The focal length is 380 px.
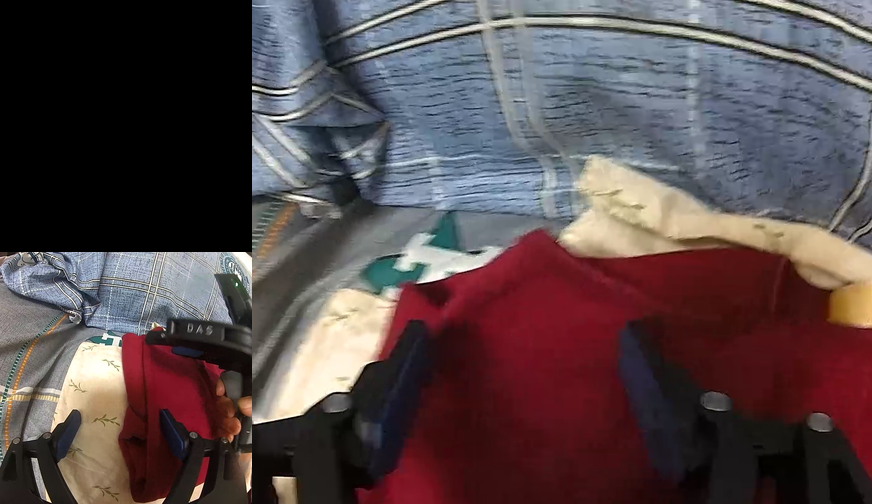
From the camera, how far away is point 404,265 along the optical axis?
5.64 inches

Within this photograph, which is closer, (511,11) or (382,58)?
(511,11)

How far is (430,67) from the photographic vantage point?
0.111 metres

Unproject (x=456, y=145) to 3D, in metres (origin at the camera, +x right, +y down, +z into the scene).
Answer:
(-0.040, -0.041, 0.139)

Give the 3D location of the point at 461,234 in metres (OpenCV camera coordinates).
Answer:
(-0.040, -0.007, 0.148)

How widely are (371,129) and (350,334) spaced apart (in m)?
0.088

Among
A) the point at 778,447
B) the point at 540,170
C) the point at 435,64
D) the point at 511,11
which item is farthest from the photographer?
the point at 540,170

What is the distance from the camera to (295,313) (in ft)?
0.449

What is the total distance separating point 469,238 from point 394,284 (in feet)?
0.115

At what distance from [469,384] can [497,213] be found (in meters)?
0.072

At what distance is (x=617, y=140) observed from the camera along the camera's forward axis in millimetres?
109

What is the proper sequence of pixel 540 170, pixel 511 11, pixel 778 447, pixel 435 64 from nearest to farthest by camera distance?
pixel 778 447
pixel 511 11
pixel 435 64
pixel 540 170

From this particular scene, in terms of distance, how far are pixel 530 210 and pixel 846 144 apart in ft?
0.363

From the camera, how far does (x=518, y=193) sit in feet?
0.473

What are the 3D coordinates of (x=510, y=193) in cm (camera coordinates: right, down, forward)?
(-2.0, -2.3, 14.5)

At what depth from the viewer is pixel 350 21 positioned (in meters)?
0.105

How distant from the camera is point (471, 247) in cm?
14.2

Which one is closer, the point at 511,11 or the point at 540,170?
the point at 511,11

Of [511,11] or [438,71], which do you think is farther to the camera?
[438,71]

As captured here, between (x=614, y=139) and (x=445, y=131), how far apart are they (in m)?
0.066

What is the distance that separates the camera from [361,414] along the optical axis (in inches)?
2.67

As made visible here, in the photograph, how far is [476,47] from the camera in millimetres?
97
